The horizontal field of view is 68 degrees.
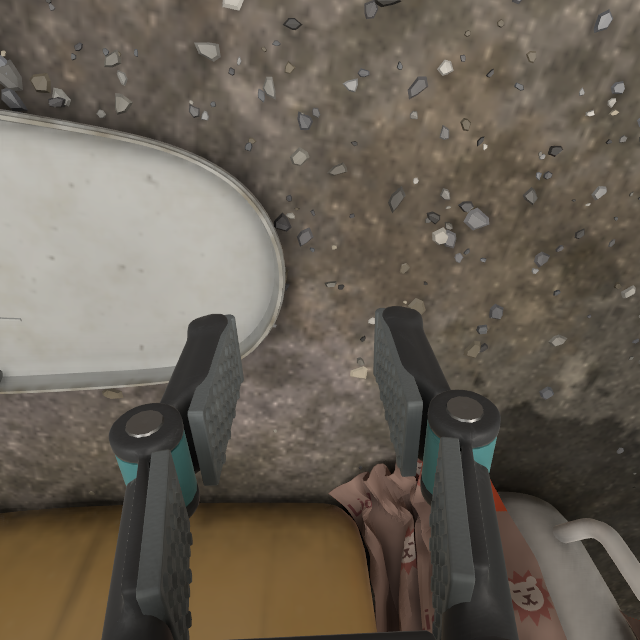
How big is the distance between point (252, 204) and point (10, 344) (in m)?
0.200

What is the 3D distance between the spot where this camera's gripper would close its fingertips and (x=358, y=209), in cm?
17.3

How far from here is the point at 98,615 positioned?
31.7 centimetres

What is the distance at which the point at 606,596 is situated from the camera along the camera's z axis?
350mm

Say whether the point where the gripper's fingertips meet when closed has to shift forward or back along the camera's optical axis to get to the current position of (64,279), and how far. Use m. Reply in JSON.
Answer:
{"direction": "forward", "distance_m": 0.163}

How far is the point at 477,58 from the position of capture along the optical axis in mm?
247

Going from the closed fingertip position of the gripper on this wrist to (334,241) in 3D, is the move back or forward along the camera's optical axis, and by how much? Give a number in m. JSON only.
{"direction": "forward", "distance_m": 0.160}

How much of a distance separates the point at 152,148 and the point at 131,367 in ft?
0.500

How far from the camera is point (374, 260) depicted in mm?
303

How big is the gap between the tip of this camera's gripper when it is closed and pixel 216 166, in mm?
163

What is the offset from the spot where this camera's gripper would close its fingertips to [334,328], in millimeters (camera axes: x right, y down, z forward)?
(14, -9, 192)

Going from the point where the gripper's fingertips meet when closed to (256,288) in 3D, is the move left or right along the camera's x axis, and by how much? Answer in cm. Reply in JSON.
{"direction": "left", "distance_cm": 3.8}

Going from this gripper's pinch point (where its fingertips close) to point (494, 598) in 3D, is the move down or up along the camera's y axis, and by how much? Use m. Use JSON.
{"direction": "down", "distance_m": 0.029}

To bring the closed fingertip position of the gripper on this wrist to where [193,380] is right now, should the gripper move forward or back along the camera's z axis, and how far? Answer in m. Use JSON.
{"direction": "back", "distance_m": 0.023}

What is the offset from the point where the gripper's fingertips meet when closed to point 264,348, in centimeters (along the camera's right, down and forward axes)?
(-3.6, 0.6, 19.9)

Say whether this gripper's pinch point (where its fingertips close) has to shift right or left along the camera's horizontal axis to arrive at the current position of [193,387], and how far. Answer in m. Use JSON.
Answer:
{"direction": "left", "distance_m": 0.026}

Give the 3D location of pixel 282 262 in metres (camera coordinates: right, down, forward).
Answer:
(-0.023, -0.035, 0.284)

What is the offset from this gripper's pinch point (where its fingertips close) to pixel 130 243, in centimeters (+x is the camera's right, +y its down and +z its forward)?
(-11.2, -6.1, 15.3)

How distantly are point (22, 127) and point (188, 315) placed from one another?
13.8cm

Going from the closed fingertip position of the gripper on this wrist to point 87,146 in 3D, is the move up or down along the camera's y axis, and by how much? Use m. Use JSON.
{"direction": "up", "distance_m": 0.110}
